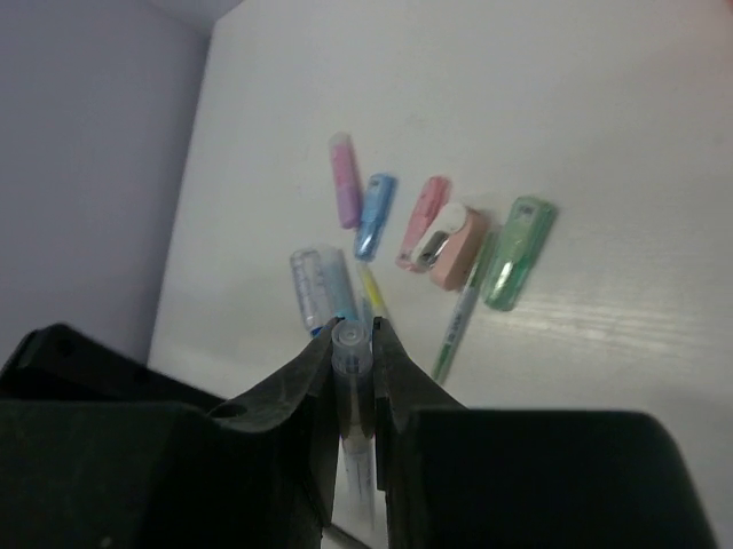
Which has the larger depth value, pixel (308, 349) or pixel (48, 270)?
Pixel (48, 270)
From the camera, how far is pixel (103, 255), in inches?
30.1 inches
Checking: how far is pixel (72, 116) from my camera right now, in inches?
28.8 inches
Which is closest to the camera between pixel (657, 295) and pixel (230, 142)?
Pixel (657, 295)
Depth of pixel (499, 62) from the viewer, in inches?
14.6 inches
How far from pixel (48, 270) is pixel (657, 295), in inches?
32.4 inches
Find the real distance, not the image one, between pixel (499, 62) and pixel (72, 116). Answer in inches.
27.9 inches
